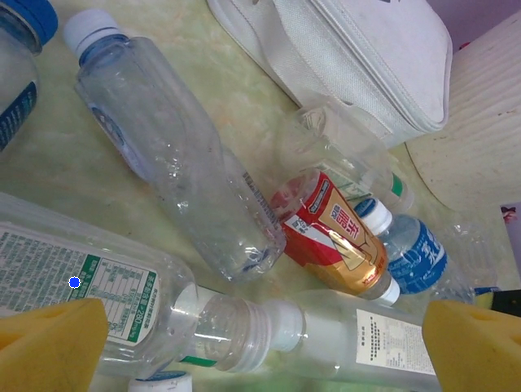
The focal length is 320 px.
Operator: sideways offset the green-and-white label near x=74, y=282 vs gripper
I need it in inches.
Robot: Left 2.9 in
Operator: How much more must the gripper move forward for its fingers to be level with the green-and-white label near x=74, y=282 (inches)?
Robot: 0.8 in
